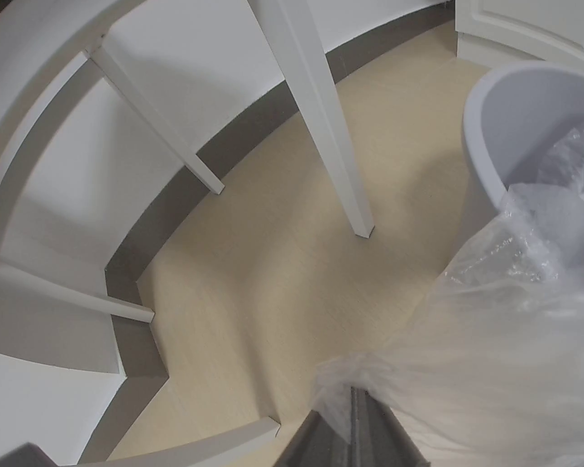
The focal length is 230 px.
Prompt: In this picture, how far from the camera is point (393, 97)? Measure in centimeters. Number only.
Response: 49.0

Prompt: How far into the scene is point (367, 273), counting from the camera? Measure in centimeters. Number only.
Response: 32.0

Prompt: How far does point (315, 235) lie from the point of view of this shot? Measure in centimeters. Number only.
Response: 38.9

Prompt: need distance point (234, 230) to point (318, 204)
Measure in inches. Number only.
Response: 7.1

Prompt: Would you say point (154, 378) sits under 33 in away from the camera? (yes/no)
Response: yes

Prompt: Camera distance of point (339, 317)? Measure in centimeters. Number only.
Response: 30.8

